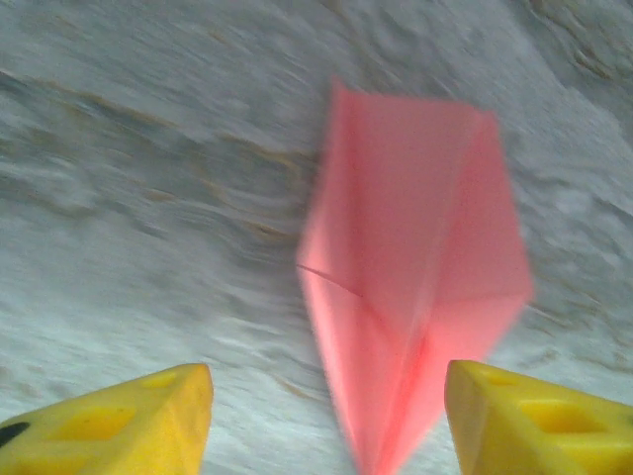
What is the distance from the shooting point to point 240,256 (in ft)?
0.630

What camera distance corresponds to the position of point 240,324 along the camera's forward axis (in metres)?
0.191

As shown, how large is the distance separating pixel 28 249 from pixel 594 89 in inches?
12.40

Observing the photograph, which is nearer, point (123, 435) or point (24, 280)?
point (123, 435)

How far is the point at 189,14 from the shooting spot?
0.627 ft

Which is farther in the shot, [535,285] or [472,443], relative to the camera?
[535,285]

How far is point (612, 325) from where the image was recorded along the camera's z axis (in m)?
0.224

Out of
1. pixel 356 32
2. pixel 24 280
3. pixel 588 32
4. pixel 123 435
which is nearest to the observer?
pixel 123 435

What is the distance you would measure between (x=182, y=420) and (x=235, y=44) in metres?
0.179

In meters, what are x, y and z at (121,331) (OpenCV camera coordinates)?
(-0.095, 0.044, 0.182)

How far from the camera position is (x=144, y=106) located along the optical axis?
0.187 metres

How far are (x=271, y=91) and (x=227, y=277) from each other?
0.315ft

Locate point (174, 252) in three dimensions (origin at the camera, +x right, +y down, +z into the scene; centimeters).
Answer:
(-7.1, 0.7, 18.7)

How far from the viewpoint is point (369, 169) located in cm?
19.2

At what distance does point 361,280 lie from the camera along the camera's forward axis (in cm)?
19.0

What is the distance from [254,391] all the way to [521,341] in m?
0.148

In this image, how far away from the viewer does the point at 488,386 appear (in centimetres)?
7.5
